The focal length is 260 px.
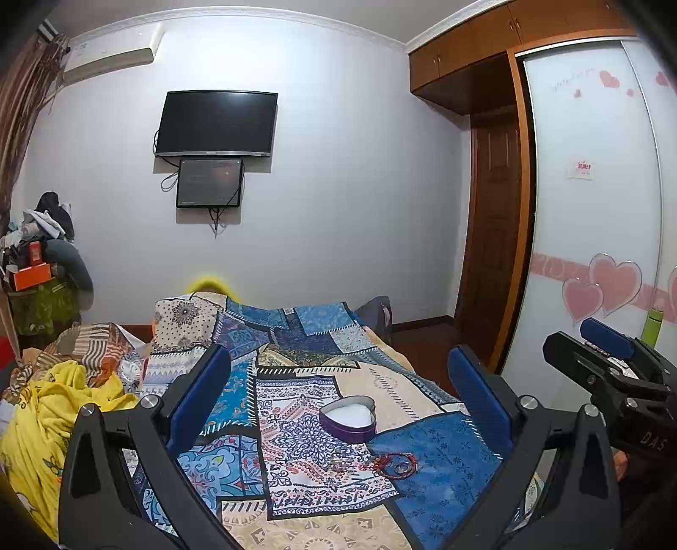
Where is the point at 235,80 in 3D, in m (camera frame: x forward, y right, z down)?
(1.244, -0.674, -1.248)

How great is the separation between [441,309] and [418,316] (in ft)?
0.98

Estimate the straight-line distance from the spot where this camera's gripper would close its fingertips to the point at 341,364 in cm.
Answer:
49.6

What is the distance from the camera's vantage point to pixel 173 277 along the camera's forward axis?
1.39 metres

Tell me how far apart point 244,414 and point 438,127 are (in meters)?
2.37

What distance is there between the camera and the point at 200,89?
1125 millimetres

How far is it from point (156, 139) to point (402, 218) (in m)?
1.83

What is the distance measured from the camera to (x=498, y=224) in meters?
1.80

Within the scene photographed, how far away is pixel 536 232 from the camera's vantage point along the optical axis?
3.300ft

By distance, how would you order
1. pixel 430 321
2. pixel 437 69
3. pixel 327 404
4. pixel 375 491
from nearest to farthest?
pixel 375 491
pixel 327 404
pixel 437 69
pixel 430 321

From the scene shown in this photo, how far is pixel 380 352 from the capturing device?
82.2 centimetres

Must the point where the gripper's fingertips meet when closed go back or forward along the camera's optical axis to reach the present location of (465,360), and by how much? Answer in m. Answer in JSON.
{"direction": "back", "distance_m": 0.037}

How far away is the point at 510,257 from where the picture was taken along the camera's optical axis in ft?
5.57

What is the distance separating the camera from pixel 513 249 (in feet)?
5.49

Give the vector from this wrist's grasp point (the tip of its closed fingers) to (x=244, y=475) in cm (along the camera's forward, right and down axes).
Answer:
(10.7, -12.0, 22.1)

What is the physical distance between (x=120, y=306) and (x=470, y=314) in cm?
276.6

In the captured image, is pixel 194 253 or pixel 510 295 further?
pixel 194 253

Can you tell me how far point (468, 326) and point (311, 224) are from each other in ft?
5.37

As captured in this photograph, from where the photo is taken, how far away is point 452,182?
2071 millimetres

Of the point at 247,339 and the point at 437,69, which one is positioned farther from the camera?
the point at 437,69

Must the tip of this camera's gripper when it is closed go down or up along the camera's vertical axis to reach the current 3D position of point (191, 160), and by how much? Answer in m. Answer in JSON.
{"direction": "up", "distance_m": 0.683}

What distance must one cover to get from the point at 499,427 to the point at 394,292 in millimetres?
2040

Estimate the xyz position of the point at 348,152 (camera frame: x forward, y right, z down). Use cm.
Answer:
(165.5, 6.2, -82.9)

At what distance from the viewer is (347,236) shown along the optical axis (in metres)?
1.79

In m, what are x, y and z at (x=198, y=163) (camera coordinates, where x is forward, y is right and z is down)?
(1.247, -0.814, -0.633)

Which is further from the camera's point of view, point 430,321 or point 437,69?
point 430,321

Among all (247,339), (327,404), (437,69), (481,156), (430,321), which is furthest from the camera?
(430,321)
